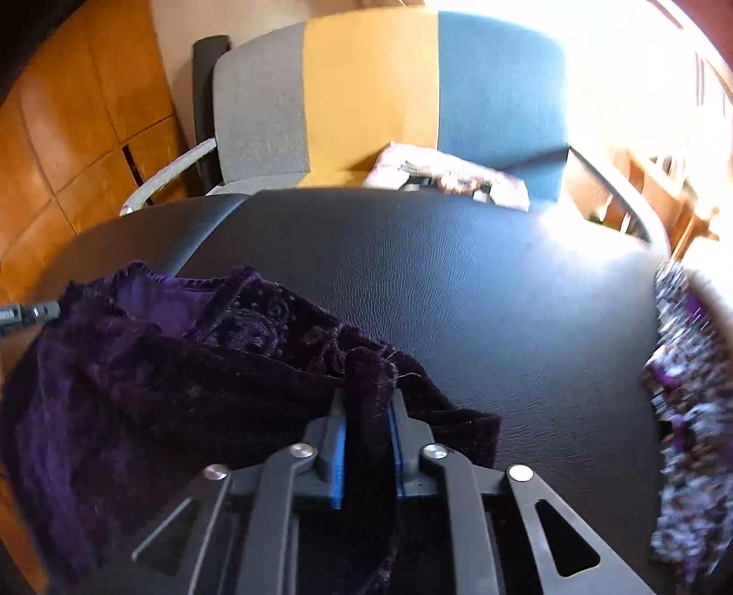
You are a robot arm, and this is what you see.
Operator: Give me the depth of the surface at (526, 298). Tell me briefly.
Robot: The estimated depth of the surface at (526, 298) from the camera is 7.7 inches.
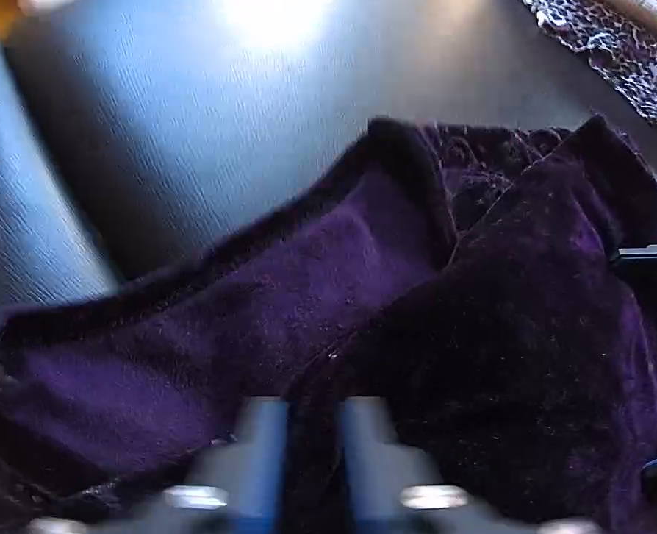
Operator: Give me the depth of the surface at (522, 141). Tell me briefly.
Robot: The estimated depth of the surface at (522, 141) from the camera is 9.1 inches.
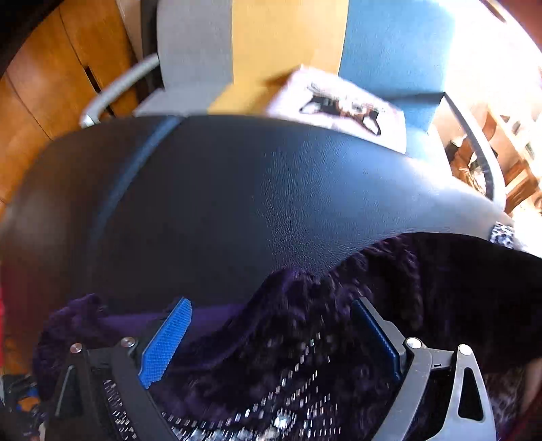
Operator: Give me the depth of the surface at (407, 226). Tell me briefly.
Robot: The estimated depth of the surface at (407, 226) from the camera is 8.2 inches.
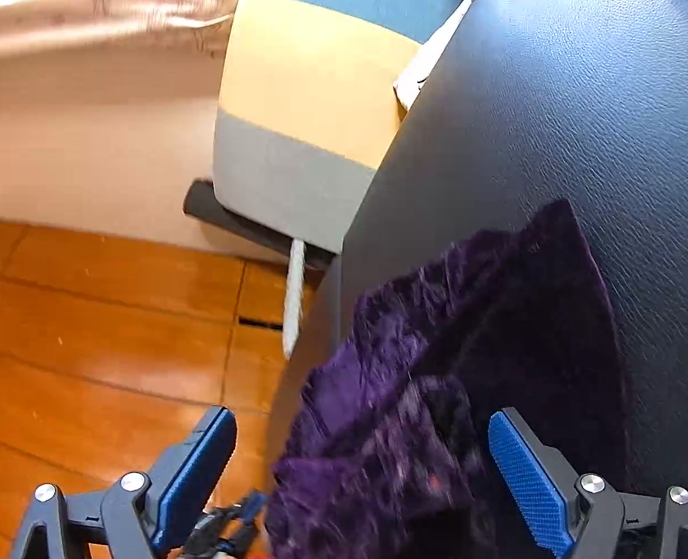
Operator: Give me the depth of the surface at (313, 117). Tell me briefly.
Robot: The estimated depth of the surface at (313, 117) from the camera is 32.2 inches.
